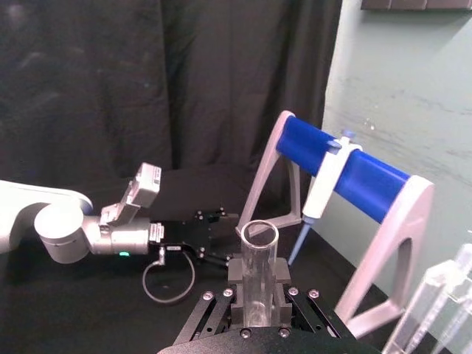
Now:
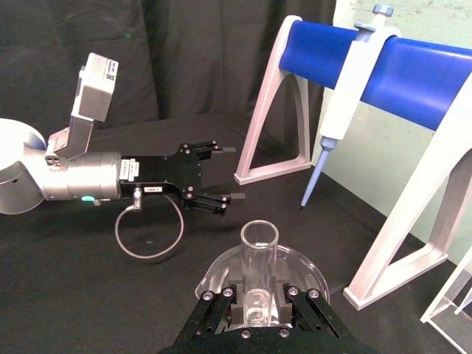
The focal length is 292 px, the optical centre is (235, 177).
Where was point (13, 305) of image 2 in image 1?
[62, 335]
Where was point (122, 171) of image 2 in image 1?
[151, 234]
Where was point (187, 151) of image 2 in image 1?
[201, 217]
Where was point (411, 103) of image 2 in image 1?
[366, 201]
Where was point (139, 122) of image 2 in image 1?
hidden
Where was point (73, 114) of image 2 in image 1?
[127, 203]
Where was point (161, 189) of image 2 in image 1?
[179, 248]
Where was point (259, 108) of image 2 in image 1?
[259, 178]
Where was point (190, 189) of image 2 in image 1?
[202, 249]
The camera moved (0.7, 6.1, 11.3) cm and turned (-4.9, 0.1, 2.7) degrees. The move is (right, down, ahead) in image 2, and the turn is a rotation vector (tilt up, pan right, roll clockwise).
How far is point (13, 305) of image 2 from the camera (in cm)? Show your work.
In image 1: (62, 335)
Lens distortion: small
Corrected for the turn = (62, 335) rotated by (4.9, -0.1, -2.7) degrees = (75, 312)
Disparity in x = 75 - 13 = 62 px
Pixels from centre = 75 - 235 = -160 px
Depth = (focal length * move right - pixels from centre * move ahead) / disparity = (292 * 0.7 - (-160) * 11.3) / 62 = (204.4 - (-1808)) / 62 = 2012.4 / 62 = 32.5 cm
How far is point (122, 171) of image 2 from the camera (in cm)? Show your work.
In image 1: (151, 234)
Lens distortion: small
Corrected for the turn = (151, 234) rotated by (4.9, -0.1, -2.7) degrees = (154, 212)
Disparity in y = 212 - 171 = 41 px
Pixels from centre = 212 - 177 = 35 px
Depth = (focal length * move down - pixels from centre * move ahead) / disparity = (292 * 6.1 - 35 * 11.3) / 41 = (1781.2 - 395.5) / 41 = 1385.7 / 41 = 33.8 cm
